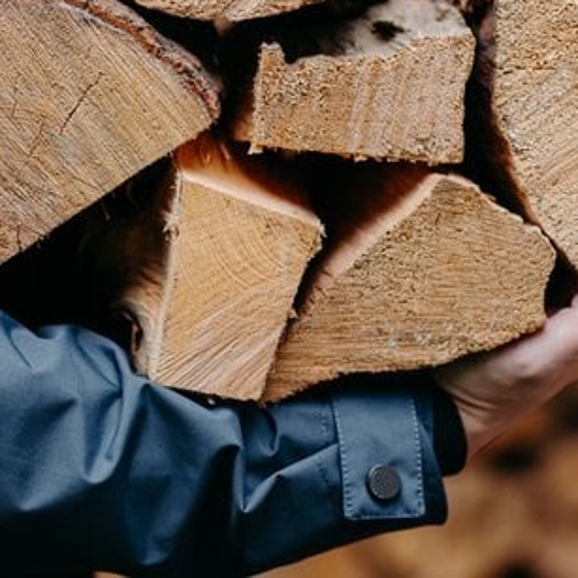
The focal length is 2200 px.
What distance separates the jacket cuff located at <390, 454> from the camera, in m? Close to 1.233 m.
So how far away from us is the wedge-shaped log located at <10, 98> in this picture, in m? 1.161 m, roughly.
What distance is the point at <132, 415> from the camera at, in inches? Estimated at 45.9 in.
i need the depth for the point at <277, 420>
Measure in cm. The camera is 122.9 cm from the point at <277, 420>.
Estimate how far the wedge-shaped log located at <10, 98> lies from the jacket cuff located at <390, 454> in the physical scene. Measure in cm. Roughly 29.6 cm.
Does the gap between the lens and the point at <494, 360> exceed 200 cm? no
